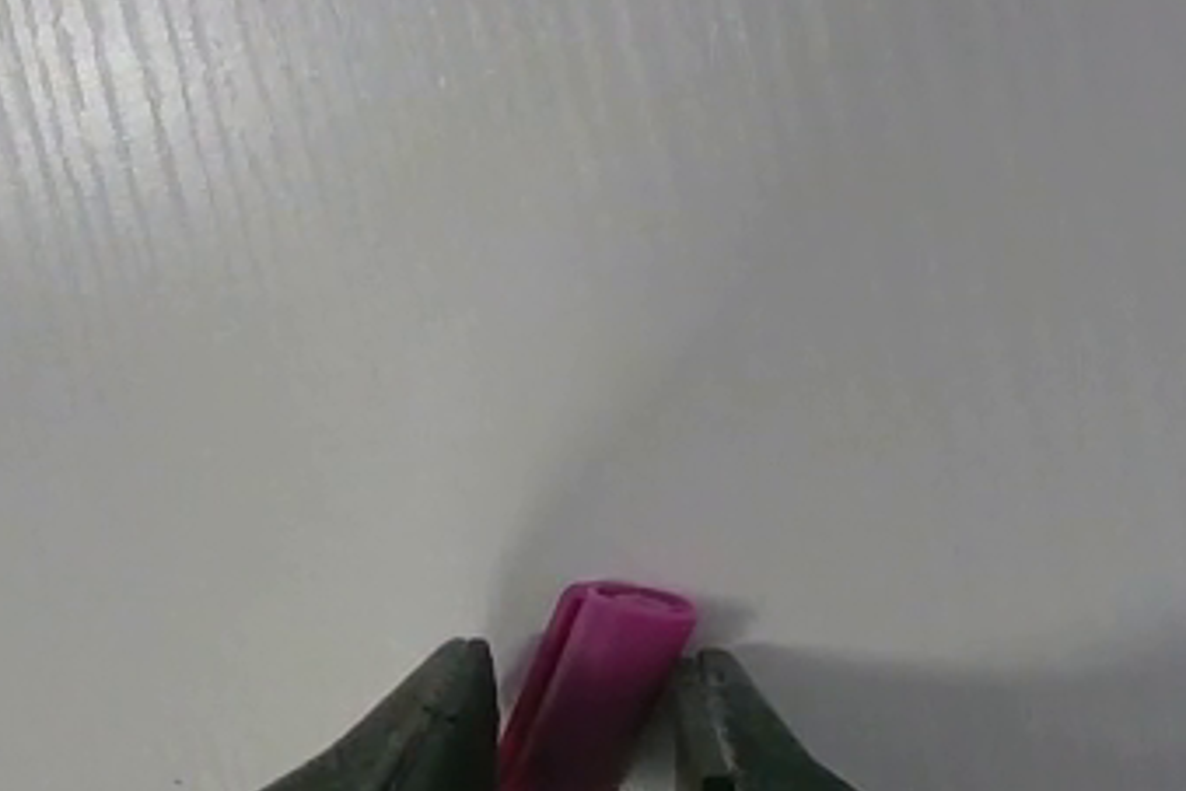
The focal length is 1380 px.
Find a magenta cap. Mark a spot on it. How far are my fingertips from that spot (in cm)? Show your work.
Where the fingertips would meet: pixel (610, 664), depth: about 14.9 cm
Magenta cap: pixel (617, 638), depth: about 14.4 cm
Forward = object depth - fingertip depth = 14.4 - 14.9 = -0.5 cm
Right of the fingertips: about 0.1 cm
Down from the fingertips: about -0.3 cm
Total distance = sqrt(forward^2 + right^2 + down^2) = sqrt((-0.5)^2 + 0.1^2 + (-0.3)^2) = 0.6 cm
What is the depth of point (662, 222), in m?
0.14
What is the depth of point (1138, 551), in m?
0.14
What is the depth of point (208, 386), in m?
0.16
